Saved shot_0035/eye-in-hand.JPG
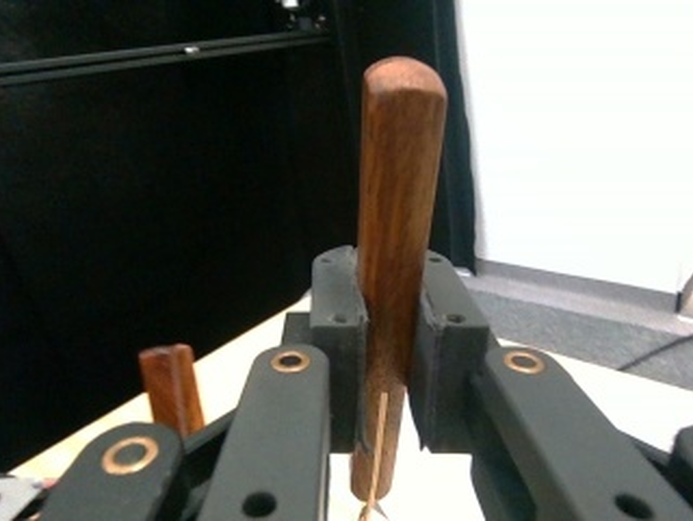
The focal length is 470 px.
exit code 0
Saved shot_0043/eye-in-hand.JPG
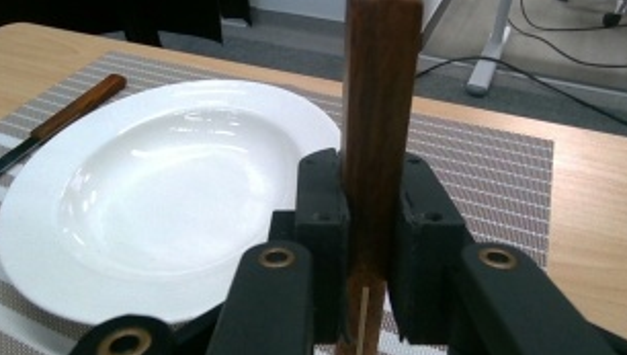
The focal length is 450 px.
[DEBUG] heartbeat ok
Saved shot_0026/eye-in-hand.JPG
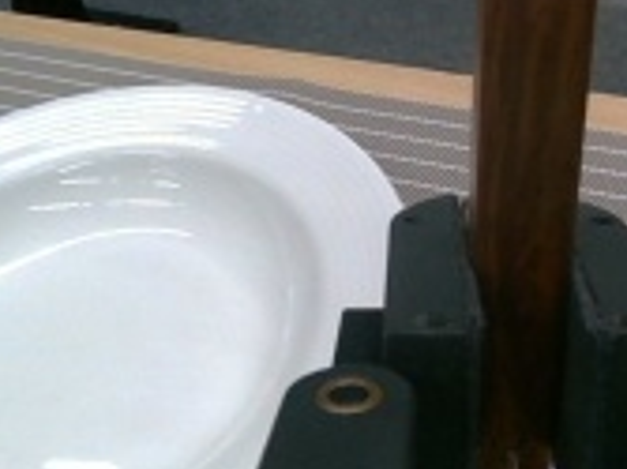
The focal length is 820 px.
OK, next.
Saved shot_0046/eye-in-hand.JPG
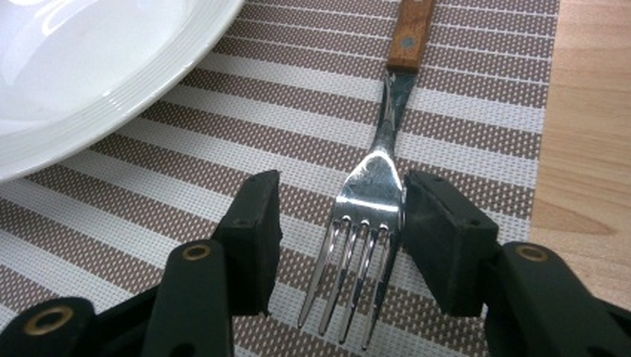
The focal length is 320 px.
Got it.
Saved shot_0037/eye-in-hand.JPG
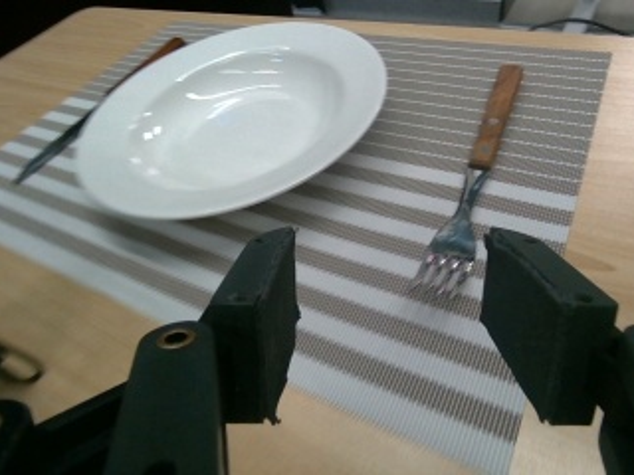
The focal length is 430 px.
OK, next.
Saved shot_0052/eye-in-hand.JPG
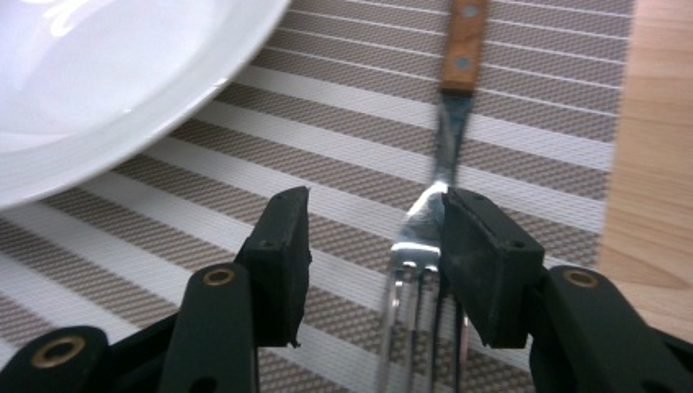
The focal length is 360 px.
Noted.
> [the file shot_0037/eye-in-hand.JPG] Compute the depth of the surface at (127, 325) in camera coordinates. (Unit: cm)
24.0
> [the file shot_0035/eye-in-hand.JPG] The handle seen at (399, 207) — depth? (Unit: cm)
7.7
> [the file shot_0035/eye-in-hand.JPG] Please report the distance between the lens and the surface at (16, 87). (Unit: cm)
99.4
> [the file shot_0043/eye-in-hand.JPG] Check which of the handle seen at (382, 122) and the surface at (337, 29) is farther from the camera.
surface at (337, 29)
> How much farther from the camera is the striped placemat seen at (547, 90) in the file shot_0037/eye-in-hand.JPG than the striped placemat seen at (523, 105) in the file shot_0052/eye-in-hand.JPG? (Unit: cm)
15.1
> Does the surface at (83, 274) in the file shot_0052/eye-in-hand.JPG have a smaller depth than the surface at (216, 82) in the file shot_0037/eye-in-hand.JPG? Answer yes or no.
Yes.
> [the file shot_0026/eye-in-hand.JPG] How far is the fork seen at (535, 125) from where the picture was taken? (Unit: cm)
7.6
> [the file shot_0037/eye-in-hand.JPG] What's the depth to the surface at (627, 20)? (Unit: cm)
139.3
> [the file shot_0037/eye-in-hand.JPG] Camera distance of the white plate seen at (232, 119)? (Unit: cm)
33.1
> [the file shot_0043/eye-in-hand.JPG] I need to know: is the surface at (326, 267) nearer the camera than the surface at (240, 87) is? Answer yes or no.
Yes.
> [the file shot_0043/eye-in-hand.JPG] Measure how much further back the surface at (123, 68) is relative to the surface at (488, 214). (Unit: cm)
16.8
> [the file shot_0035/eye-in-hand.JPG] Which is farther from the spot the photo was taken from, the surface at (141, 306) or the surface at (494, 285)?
surface at (494, 285)
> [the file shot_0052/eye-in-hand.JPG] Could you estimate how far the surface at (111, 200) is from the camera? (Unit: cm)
13.9
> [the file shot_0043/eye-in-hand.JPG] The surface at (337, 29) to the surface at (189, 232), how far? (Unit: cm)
174.2
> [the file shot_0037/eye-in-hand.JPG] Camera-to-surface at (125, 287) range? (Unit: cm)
25.8
